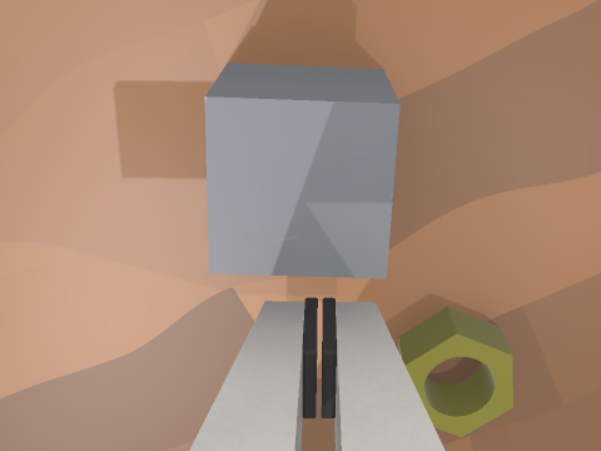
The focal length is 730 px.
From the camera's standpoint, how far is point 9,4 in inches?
4.59

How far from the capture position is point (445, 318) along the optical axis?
0.433ft

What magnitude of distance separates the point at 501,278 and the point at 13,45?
93mm

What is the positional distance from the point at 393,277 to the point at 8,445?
0.279 ft

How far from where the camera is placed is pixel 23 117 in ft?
0.405

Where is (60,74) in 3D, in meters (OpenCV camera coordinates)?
(-0.039, -0.025, 0.121)

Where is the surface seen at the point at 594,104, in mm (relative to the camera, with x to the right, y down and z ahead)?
(49, -20, 120)

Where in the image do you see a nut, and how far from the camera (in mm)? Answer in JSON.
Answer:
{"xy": [468, 393], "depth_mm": 137}

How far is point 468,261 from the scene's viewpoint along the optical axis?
0.432 ft

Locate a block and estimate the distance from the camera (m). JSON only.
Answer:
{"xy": [301, 171], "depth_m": 0.099}

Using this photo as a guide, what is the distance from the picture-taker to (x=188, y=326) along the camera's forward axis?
13.8 centimetres

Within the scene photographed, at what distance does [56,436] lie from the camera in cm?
14.8

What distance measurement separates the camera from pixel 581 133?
0.401 feet

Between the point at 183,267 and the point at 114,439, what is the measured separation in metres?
0.042

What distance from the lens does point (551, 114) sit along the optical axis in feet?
0.398
